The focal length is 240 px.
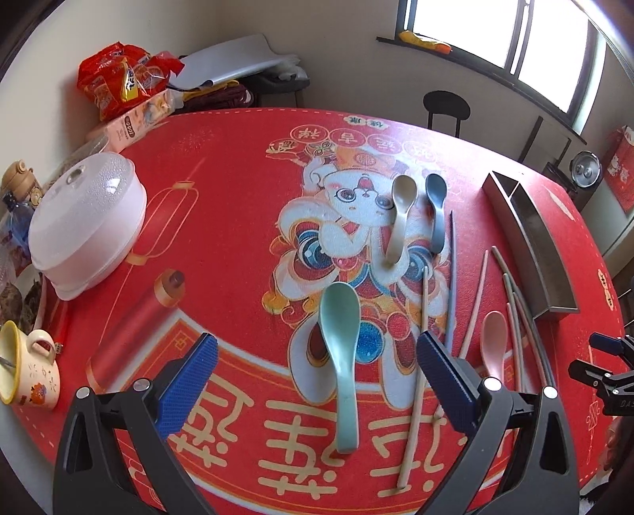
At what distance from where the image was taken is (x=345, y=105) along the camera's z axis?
3.439 ft

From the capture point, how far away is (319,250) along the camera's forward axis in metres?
0.263

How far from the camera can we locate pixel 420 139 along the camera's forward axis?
1.460 feet

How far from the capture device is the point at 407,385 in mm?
185

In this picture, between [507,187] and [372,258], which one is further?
[507,187]

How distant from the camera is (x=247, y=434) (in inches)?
6.20

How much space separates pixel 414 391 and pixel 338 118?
52.5 centimetres

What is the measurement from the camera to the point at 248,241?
267 millimetres

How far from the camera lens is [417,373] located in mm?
190

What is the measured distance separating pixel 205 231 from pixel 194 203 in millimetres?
62

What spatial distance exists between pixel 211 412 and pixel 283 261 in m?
0.164

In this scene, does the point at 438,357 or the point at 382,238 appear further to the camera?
the point at 382,238

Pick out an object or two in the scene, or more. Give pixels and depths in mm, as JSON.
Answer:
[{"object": "beige chopstick", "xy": [415, 418], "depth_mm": 164}]

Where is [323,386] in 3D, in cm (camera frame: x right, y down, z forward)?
(0.7, 10.2, 18.5)

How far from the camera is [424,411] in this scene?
170 mm

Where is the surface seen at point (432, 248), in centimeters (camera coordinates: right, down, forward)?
(13.9, -1.8, 26.5)

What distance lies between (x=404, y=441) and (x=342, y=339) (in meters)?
0.109

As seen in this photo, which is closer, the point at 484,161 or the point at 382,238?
the point at 382,238
